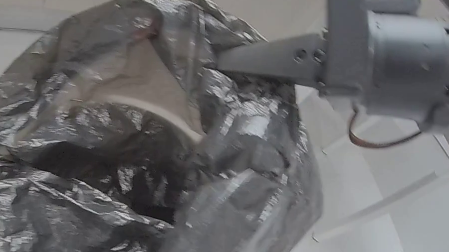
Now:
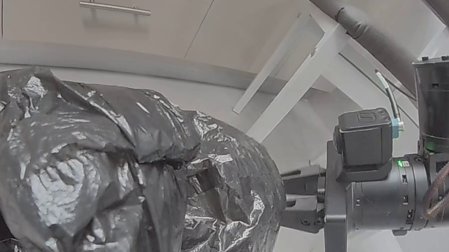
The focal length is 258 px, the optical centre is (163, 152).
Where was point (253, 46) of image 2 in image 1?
[279, 32]
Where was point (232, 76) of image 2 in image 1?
hidden
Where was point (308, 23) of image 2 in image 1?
hidden
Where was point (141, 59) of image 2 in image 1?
hidden
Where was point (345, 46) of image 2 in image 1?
hidden
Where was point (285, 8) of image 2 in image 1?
out of view
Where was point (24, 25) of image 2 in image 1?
out of view
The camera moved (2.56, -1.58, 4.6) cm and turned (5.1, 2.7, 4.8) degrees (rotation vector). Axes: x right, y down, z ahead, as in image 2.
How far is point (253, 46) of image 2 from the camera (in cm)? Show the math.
In image 1: (279, 32)
Lens distortion: too large to triangulate
Depth: about 71.2 cm
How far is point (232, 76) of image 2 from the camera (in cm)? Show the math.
In image 1: hidden, so can't triangulate
Depth: about 85.6 cm
